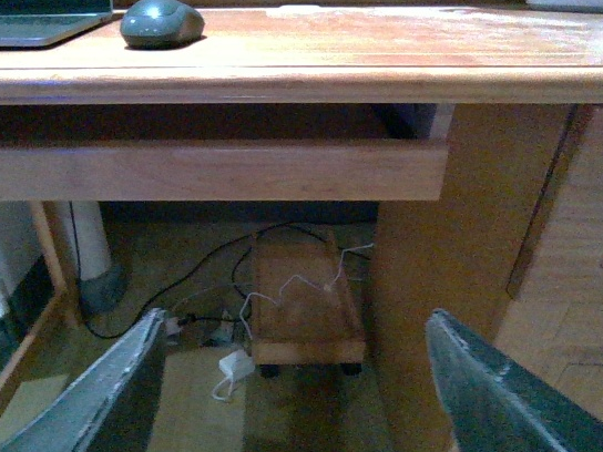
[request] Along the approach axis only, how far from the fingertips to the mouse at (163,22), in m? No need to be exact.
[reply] 0.34 m.
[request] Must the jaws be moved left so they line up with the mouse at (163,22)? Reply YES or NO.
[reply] YES.
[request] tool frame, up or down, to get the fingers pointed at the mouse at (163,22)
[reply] Up.
